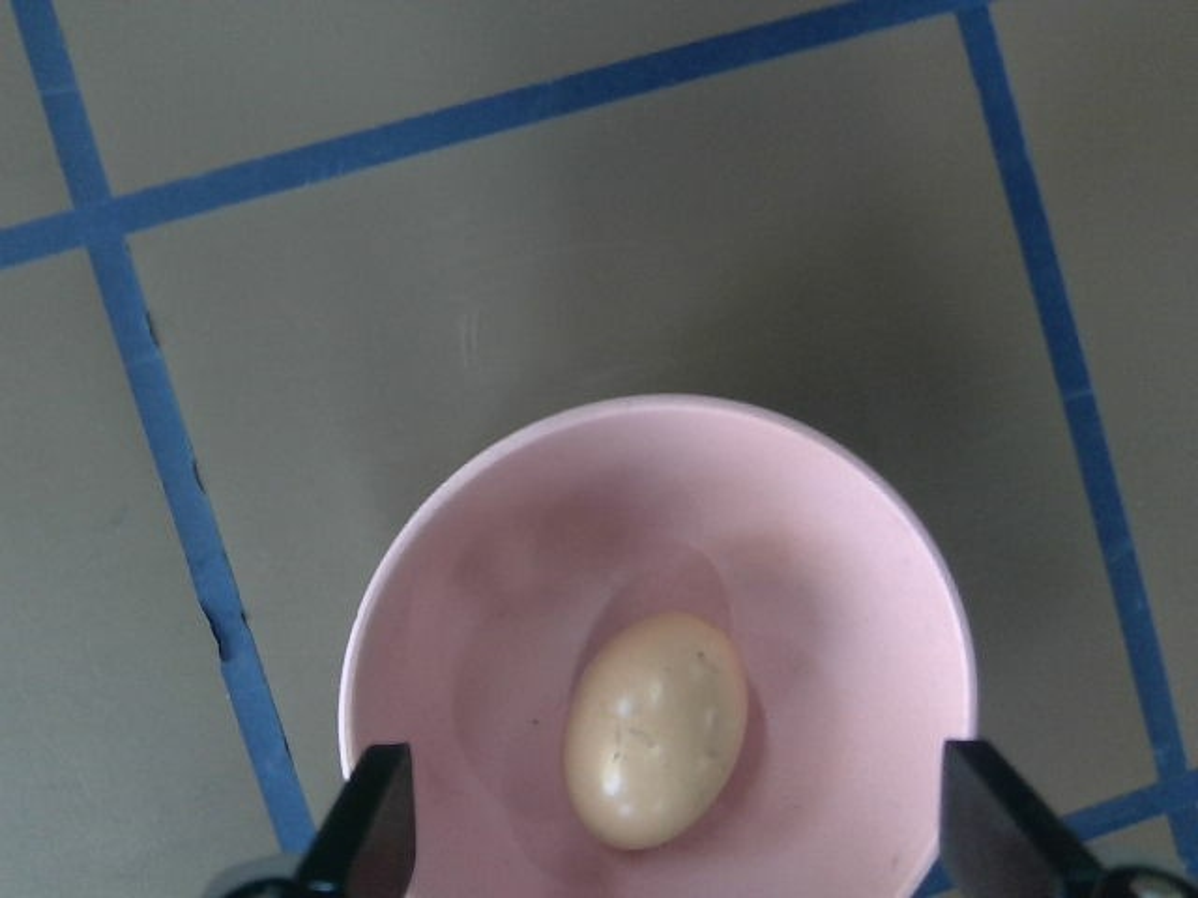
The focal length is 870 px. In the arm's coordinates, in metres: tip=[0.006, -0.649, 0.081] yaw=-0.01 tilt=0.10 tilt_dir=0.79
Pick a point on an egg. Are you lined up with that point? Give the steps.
Egg: pixel (659, 706)
Going straight down, the gripper lands at: (642, 688)
Gap right in the image ≈ 0.004 m
Gap up in the image ≈ -0.004 m
Image right, in the arm's axes = (cos(yaw), sin(yaw)) = (cos(-0.01), sin(-0.01)) = (1.000, -0.010)
Image up, in the arm's axes = (-sin(yaw), cos(yaw)) = (0.010, 1.000)
Move = gap right · image right + gap up · image up = 0.004 · (1.000, -0.010) + (-0.004) · (0.010, 1.000) = (0.004, -0.004) m
Goal = tip + move = (0.006, -0.649) + (0.004, -0.004) = (0.010, -0.653) m
Length of the move = √(0.004² + (-0.004)²) = 0.006 m
Lined up (within 0.02 m)? 0.006 < 0.02, so yes
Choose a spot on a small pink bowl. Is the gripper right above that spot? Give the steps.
Small pink bowl: pixel (626, 509)
Going straight down, the gripper lands at: (642, 688)
Gap right in the image ≈ -0.001 m
Gap up in the image ≈ 0.041 m
Image right, in the arm's axes = (cos(yaw), sin(yaw)) = (cos(-0.01), sin(-0.01)) = (1.000, -0.010)
Image up, in the arm's axes = (-sin(yaw), cos(yaw)) = (0.010, 1.000)
Move = gap right · image right + gap up · image up = -0.001 · (1.000, -0.010) + 0.041 · (0.010, 1.000) = (-0.001, 0.041) m
Goal = tip + move = (0.006, -0.649) + (-0.001, 0.041) = (0.005, -0.608) m
Length of the move = √((-0.001)² + 0.041²) = 0.041 m
Lined up (within 0.02 m)? 0.041 ≥ 0.02, so no
